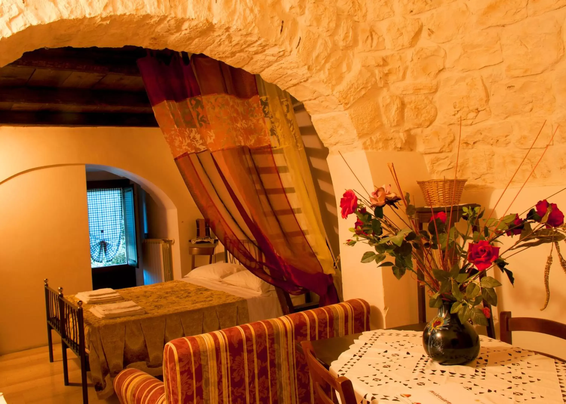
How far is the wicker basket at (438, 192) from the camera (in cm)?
221.7
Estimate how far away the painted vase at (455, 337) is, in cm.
157.8
